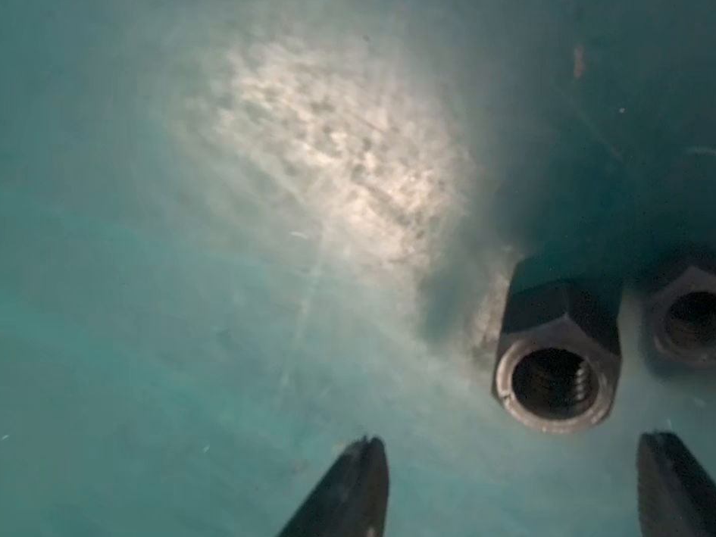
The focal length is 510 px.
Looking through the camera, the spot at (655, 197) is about 83 millimeters away.
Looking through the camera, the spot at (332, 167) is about 105 millimeters away.
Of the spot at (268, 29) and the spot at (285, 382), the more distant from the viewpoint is the spot at (285, 382).
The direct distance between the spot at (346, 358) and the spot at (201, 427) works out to 47 millimeters.
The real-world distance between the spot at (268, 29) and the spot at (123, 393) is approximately 98 millimeters.
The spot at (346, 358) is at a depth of 124 millimeters.
